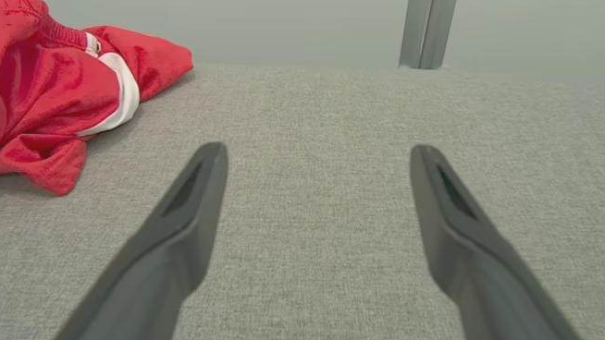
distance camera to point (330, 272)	23.3 cm.
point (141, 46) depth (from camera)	36.4 cm.
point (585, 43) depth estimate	72.8 cm.
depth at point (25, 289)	22.4 cm.
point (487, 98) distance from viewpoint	39.3 cm.
